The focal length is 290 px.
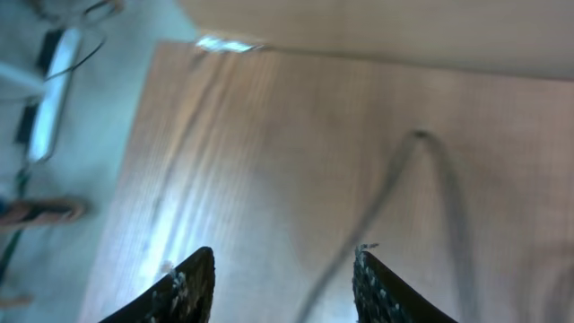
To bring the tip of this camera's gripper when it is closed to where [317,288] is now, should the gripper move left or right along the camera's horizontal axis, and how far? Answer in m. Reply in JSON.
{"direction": "right", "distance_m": 0.027}

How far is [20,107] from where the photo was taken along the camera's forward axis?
1182 mm

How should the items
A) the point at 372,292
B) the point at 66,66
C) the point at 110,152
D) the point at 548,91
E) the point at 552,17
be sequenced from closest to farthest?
the point at 372,292 < the point at 552,17 < the point at 548,91 < the point at 110,152 < the point at 66,66

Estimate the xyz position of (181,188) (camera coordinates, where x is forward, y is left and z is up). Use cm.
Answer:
(29.3, 10.7, -2.7)

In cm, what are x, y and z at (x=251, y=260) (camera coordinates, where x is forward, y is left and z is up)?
(26.7, 3.3, -9.1)

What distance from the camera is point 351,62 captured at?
284 millimetres

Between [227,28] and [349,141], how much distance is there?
161 mm

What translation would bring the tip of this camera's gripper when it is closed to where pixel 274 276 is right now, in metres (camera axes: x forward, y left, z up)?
(0.166, 0.011, -0.069)

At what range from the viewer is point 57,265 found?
40.42 inches

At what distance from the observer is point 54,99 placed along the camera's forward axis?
1133 millimetres

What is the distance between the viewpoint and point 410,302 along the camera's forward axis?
2.42 inches

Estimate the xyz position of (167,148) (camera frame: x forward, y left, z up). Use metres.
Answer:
(0.304, 0.126, 0.014)

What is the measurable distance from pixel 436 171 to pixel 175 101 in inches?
10.50

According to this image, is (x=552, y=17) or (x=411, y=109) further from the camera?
(x=411, y=109)

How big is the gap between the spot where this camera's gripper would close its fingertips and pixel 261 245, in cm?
18.0

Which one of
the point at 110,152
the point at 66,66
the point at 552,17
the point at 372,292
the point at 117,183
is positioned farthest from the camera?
the point at 66,66

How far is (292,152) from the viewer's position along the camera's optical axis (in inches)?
10.98

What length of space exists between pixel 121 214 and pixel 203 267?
263 millimetres

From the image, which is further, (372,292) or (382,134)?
(382,134)

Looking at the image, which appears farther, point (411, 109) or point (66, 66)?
point (66, 66)

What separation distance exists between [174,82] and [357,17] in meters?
0.20

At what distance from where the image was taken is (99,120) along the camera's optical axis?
43.62 inches

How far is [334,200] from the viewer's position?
0.27m

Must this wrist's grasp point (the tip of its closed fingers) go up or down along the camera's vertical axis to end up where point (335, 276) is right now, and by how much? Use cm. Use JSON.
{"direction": "down", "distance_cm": 6.6}

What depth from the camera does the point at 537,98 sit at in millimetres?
248

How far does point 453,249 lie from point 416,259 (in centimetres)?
3.1

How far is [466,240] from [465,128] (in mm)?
95
